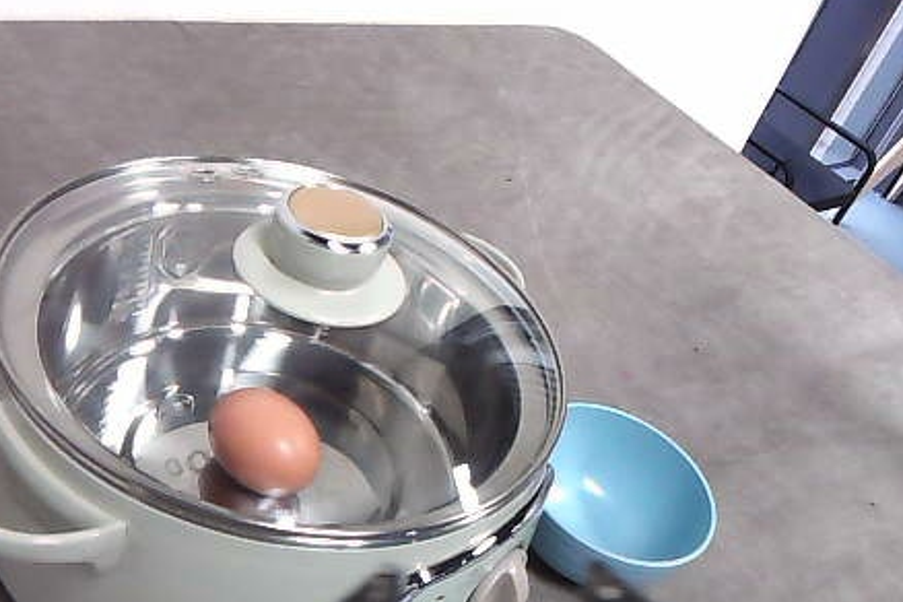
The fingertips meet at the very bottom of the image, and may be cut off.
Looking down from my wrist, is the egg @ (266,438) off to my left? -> Yes.
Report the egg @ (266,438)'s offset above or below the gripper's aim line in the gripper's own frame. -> 0.090 m down.
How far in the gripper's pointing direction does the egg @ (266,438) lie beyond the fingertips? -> ~0.275 m.
